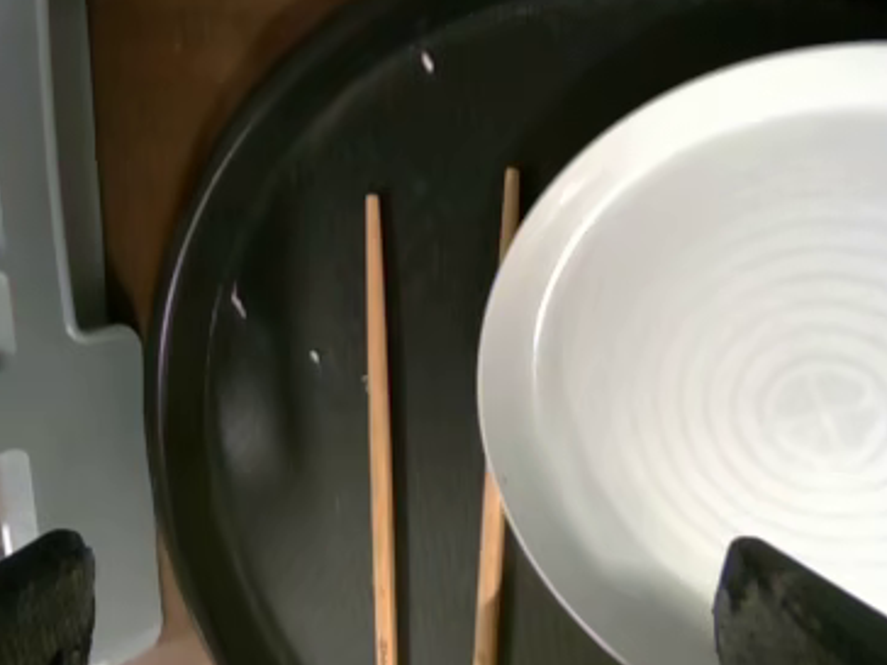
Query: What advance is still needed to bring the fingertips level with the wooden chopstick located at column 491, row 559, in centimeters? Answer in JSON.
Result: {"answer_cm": 13.6}
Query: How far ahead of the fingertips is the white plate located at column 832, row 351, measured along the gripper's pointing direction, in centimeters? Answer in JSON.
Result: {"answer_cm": 11.0}
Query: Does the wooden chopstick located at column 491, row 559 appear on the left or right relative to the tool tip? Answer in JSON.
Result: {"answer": "right"}
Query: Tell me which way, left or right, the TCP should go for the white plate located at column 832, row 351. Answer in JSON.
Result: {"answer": "right"}
